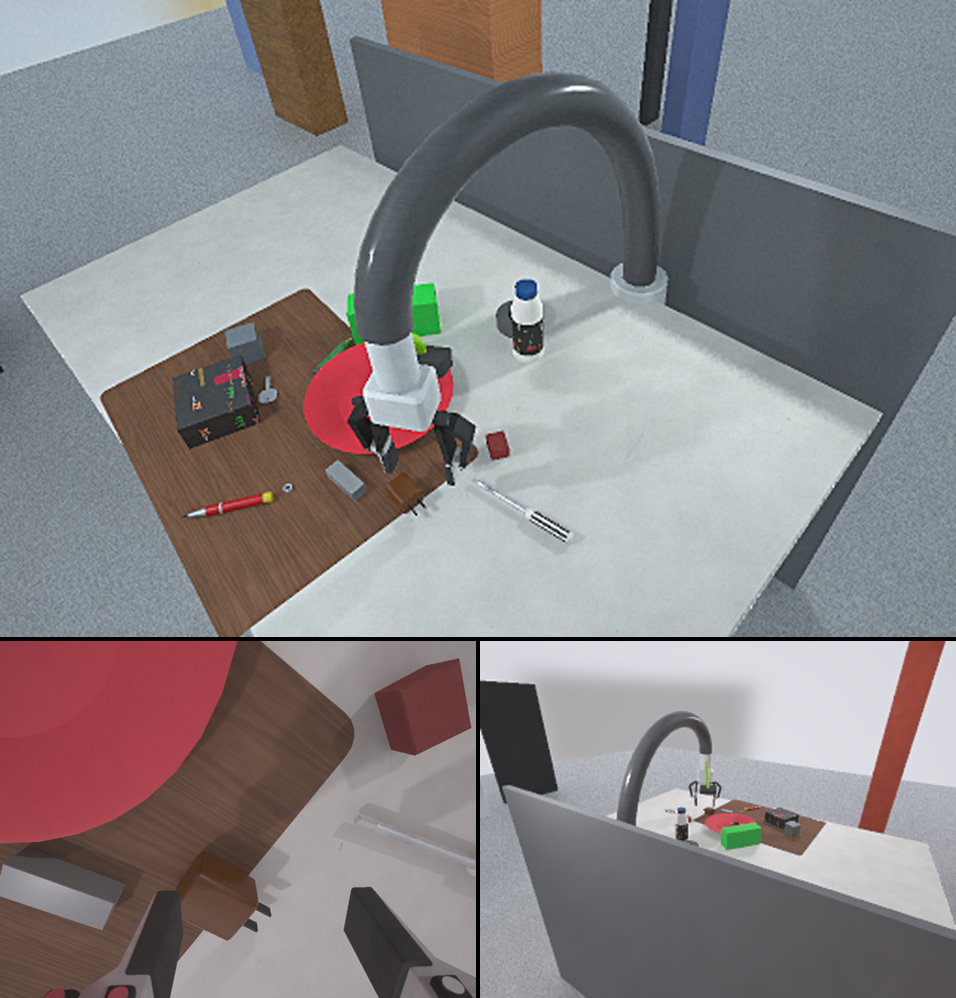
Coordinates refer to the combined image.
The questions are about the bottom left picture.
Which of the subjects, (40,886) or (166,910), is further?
(40,886)

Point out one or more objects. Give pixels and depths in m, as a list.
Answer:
- block (59, 887): 0.133 m
- charger (218, 897): 0.128 m

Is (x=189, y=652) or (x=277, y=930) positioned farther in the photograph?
(x=277, y=930)

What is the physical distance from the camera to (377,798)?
0.140m

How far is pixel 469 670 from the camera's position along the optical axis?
0.118 meters

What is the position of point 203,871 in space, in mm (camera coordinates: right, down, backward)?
(-16, 25, -127)

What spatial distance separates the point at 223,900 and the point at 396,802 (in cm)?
10.4

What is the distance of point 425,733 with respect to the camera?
109mm

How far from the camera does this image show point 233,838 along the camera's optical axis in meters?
0.146

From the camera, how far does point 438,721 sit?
10.7 cm

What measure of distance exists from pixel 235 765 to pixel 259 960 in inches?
5.28

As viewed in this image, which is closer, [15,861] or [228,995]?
[15,861]

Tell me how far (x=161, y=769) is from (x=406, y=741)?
10.5cm

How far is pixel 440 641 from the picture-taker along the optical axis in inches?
4.46

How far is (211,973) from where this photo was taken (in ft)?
0.608

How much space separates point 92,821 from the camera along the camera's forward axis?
118 mm

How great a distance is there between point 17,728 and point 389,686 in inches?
6.45

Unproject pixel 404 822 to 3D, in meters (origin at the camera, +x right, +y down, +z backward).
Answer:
(0.092, 0.002, -0.147)
